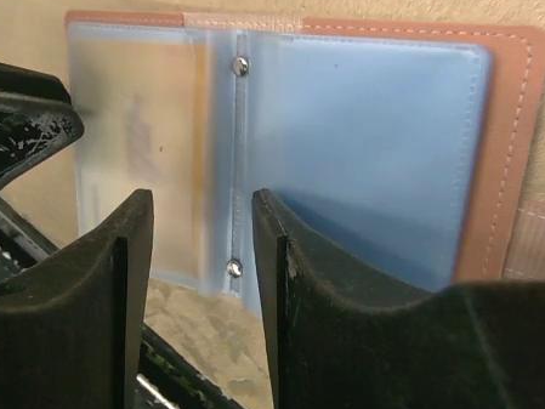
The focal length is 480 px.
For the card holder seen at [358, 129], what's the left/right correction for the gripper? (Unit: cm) 4.3 centimeters right.
